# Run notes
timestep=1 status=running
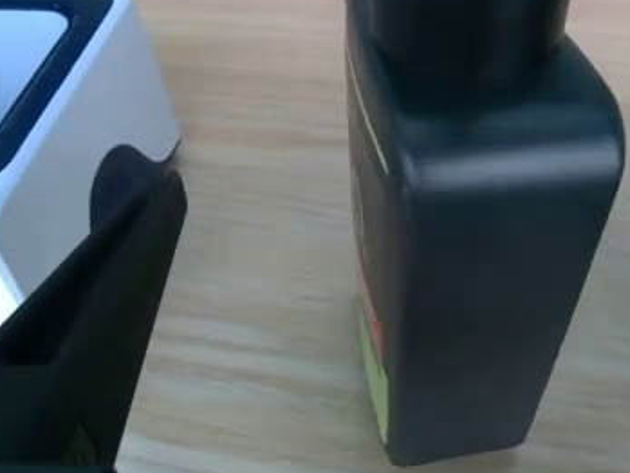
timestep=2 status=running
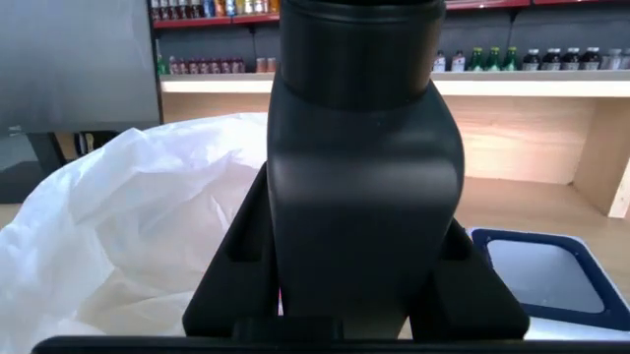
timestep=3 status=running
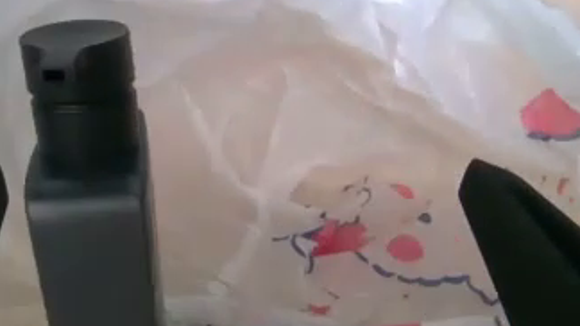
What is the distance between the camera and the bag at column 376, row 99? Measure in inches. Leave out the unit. 11.7
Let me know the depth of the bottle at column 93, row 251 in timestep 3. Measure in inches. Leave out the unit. 6.0
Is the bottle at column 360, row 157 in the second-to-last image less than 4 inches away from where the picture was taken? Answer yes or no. yes
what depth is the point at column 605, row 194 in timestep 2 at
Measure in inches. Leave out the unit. 16.7
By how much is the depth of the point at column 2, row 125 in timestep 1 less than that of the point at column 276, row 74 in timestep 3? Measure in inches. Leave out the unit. 5.8
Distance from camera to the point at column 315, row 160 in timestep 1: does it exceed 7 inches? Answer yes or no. yes
